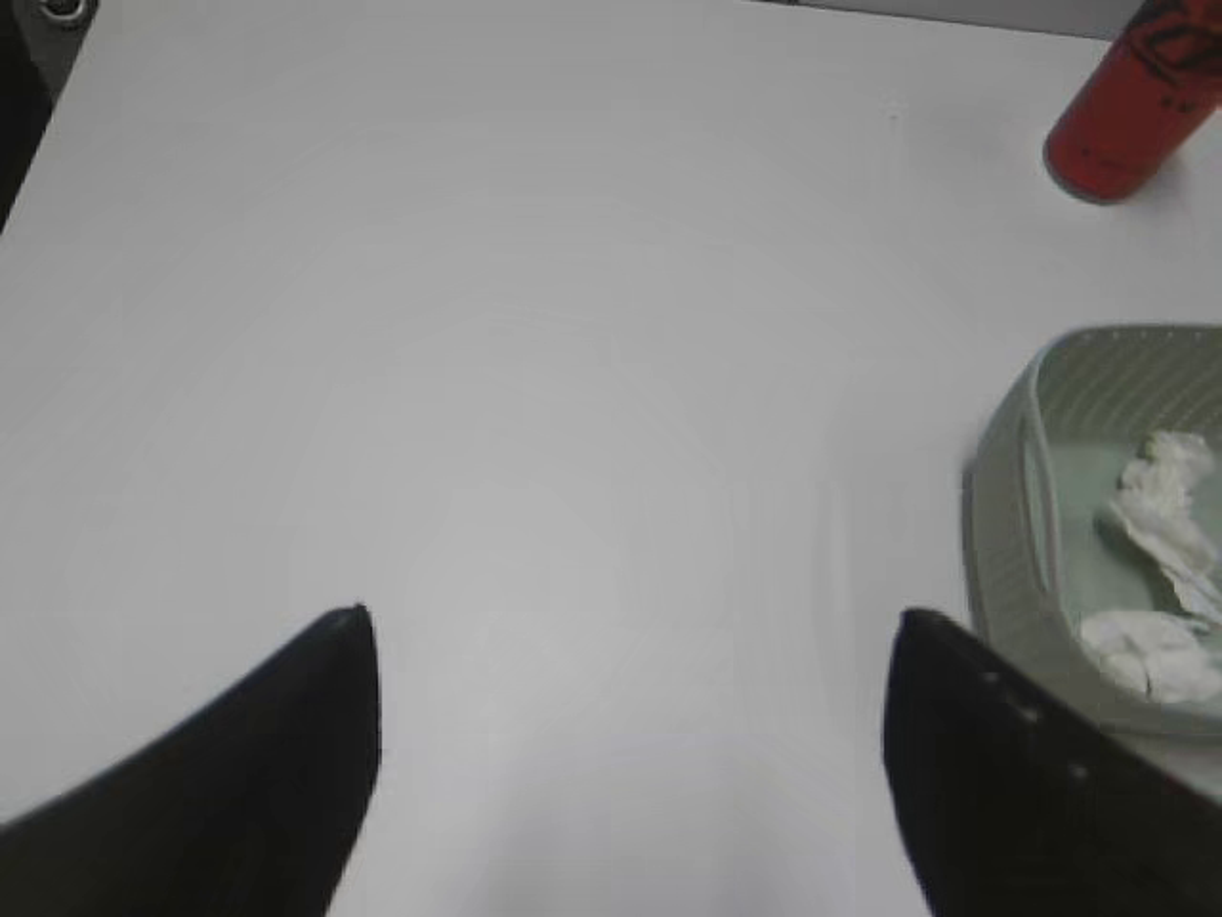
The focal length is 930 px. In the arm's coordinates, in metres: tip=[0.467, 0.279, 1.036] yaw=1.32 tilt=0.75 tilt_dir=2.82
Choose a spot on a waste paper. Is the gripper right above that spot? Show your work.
Waste paper: at (1154, 648)
Spot straight below the gripper: (574, 774)
Error right in the image ≈ 0.241 m
Error up in the image ≈ 0.055 m
Image right, in the arm's axes = (cos(yaw), sin(yaw)) = (cos(1.32), sin(1.32)) = (0.248, 0.969)
Image up, in the arm's axes = (-sin(yaw), cos(yaw)) = (-0.969, 0.248)
Move = error right * image right + error up * image up = 0.241 * (0.248, 0.969) + 0.055 * (-0.969, 0.248) = (0.006, 0.247) m
Target = tip + move = (0.467, 0.279) + (0.006, 0.247) = (0.473, 0.526) m
Length of the move = sqrt(0.006^2 + 0.247^2) = 0.247 m
Lined up (within 0.02 m)? 0.247 >= 0.02, so no
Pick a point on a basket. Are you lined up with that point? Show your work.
Basket: at (1003, 518)
Spot straight below the gripper: (574, 774)
Error right in the image ≈ 0.164 m
Error up in the image ≈ 0.096 m
Image right, in the arm's axes = (cos(yaw), sin(yaw)) = (cos(1.32), sin(1.32)) = (0.248, 0.969)
Image up, in the arm's axes = (-sin(yaw), cos(yaw)) = (-0.969, 0.248)
Move = error right * image right + error up * image up = 0.164 * (0.248, 0.969) + 0.096 * (-0.969, 0.248) = (-0.052, 0.183) m
Target = tip + move = (0.467, 0.279) + (-0.052, 0.183) = (0.415, 0.462) m
Length of the move = sqrt((-0.052)^2 + 0.183^2) = 0.190 m
Lined up (within 0.02 m)? 0.190 >= 0.02, so no
